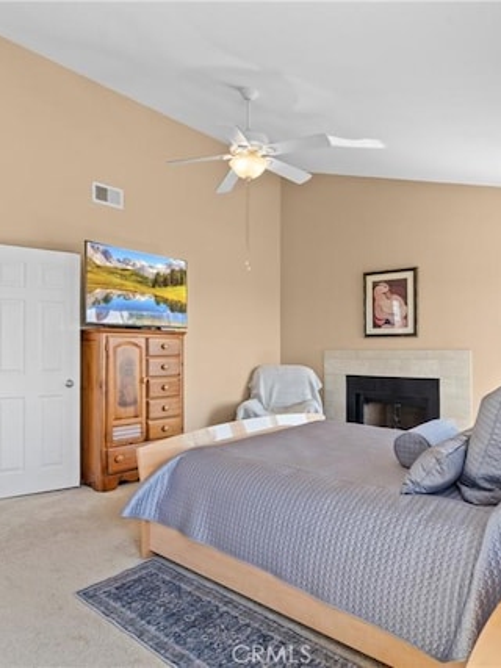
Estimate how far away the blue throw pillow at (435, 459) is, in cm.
181.9
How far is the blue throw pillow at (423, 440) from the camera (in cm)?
219.2
